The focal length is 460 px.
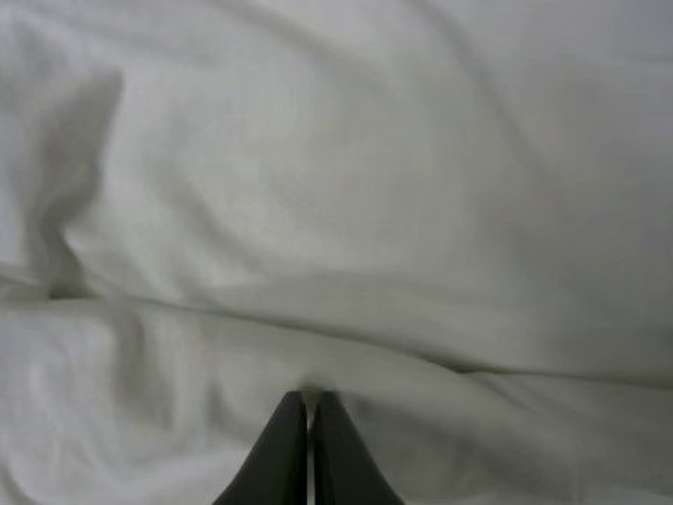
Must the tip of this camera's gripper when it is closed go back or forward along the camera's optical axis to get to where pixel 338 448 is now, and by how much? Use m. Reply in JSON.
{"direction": "back", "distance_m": 0.026}

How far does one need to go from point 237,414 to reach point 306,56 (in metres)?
0.096

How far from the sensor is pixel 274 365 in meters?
0.114

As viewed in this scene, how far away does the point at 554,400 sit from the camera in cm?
11.5

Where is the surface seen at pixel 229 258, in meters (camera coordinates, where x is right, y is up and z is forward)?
(-0.031, -0.002, 0.128)

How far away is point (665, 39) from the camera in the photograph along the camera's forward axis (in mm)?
119

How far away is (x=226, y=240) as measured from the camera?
0.421 ft

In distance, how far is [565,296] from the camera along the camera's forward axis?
0.123m

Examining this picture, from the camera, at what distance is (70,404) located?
0.112m

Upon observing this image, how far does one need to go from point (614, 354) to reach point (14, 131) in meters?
0.180

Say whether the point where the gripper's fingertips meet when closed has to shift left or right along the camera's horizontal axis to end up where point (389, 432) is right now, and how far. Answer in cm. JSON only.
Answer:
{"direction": "right", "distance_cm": 1.8}

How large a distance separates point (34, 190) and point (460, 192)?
0.122 m

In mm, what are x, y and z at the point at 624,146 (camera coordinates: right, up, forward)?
(74, 27, 120)

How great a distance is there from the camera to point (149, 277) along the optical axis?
128mm

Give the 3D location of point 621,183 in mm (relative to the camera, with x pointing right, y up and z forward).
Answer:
(74, 18, 121)

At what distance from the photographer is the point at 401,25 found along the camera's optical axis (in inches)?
4.83

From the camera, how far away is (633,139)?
0.120 metres

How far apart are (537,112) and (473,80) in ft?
0.062

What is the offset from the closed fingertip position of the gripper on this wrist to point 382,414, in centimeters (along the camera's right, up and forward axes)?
(1.7, -0.6, 1.8)

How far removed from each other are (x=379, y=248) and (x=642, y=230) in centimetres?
6.8

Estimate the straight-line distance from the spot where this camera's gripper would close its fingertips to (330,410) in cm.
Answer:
1.4
